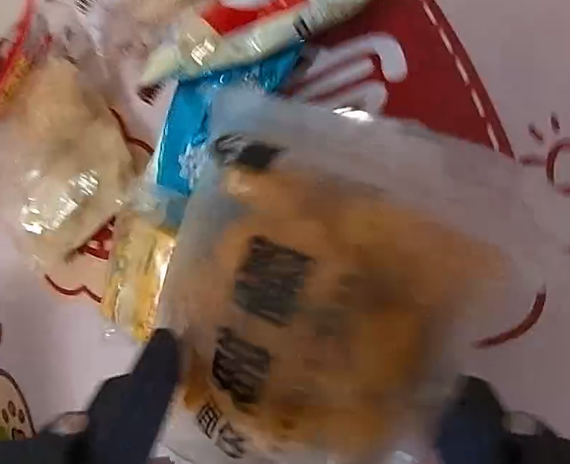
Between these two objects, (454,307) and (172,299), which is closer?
(454,307)

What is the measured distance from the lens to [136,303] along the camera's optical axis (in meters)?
0.14

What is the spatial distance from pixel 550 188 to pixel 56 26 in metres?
0.26

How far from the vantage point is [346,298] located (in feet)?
0.28

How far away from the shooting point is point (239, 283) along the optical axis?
0.09 m

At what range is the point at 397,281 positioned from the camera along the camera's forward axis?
83 mm

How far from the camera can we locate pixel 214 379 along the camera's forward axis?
9.8 cm

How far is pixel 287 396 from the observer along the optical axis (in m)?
0.09

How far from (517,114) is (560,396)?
96 mm

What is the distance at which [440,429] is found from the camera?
0.08 m

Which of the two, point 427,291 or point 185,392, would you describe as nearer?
point 427,291

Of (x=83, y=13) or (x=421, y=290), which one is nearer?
(x=421, y=290)

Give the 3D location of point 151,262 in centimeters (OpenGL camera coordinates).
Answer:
(-4.5, -1.0, -14.2)

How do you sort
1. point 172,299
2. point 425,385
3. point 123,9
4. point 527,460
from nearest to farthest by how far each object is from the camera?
point 527,460, point 425,385, point 172,299, point 123,9

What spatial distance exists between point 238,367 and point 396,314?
37 millimetres

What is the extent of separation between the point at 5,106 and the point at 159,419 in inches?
5.94

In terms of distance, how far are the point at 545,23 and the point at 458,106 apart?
5.2 centimetres

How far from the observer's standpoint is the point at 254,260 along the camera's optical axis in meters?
0.09

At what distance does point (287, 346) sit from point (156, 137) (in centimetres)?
11.7

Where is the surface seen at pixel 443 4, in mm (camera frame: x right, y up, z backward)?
(60, 86, -142)

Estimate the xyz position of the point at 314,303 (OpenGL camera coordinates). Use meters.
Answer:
(0.006, -0.014, -0.087)

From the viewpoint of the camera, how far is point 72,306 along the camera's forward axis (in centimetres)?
17.7

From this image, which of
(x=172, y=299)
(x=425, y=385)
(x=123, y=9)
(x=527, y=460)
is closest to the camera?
(x=527, y=460)
